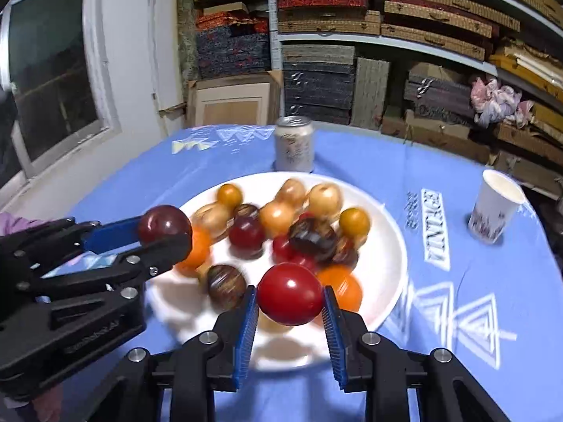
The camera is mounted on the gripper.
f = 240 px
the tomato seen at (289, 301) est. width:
32mm
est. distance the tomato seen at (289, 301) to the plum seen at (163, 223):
95mm
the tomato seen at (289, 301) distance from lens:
107mm
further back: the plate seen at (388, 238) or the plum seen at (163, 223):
the plate
